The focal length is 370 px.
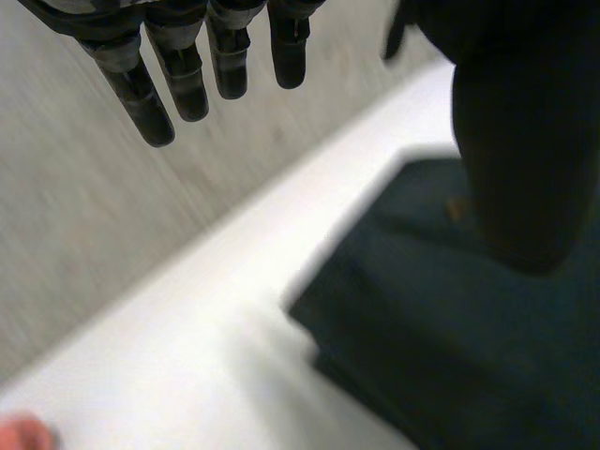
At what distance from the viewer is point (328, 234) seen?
390 mm

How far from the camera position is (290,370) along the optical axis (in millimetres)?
267

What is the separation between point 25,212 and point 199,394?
0.426 m

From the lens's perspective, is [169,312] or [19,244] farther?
[19,244]

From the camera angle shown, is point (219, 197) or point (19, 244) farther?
point (219, 197)

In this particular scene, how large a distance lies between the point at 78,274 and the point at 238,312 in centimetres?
36.7

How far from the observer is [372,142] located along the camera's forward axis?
546 mm

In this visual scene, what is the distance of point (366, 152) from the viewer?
52.8 cm

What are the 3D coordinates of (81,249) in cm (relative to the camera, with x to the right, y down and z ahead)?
(-34.5, 3.4, 57.4)

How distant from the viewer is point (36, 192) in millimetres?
530

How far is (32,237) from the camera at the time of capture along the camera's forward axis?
1.764 ft

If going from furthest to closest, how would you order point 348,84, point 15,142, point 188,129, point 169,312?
point 348,84 → point 188,129 → point 15,142 → point 169,312

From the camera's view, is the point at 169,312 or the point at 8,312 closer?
the point at 169,312

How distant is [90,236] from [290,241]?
0.356m

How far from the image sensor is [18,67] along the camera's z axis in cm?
49.4

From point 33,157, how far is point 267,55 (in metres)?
0.413

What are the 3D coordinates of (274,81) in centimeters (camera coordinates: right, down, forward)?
(-5.0, -27.4, 68.3)

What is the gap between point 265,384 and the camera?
267 mm

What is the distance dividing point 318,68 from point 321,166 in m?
0.273

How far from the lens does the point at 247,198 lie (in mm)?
614

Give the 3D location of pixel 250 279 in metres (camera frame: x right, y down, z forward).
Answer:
(-0.054, 0.055, 0.395)

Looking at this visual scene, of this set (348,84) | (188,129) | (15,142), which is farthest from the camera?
(348,84)

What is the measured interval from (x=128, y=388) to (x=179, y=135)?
1.357 ft
